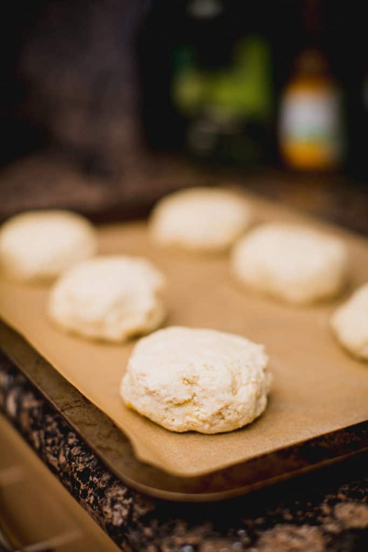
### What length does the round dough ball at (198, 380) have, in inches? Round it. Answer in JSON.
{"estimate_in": 3}

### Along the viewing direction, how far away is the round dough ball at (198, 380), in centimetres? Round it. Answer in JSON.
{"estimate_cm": 48}

